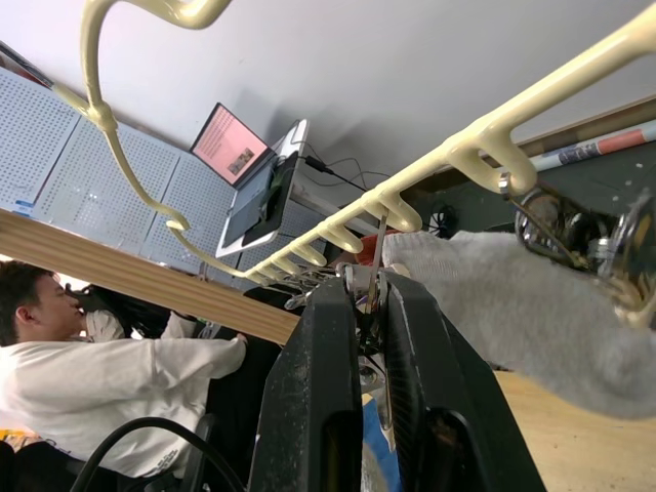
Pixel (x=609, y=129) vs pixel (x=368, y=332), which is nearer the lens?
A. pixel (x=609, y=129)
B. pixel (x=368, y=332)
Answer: B
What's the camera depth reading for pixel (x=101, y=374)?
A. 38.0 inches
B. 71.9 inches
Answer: A
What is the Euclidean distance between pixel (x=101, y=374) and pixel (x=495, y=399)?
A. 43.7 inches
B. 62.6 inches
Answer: A
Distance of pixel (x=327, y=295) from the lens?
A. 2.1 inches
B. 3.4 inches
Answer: B
